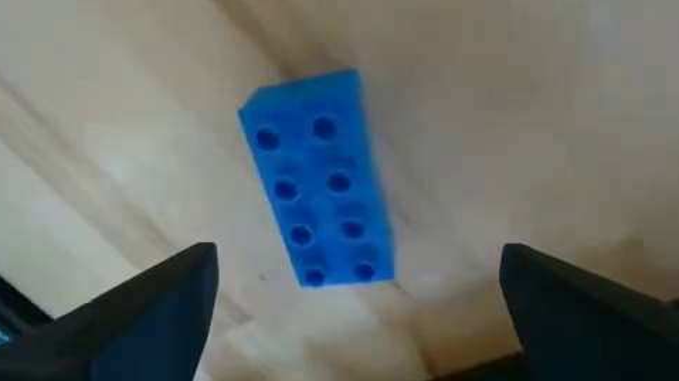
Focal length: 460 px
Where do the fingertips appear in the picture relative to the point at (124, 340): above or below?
Above.
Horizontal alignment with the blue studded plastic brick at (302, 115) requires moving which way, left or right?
Left.
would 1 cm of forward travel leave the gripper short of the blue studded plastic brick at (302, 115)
Yes.
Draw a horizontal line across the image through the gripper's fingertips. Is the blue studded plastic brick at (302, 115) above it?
Yes.
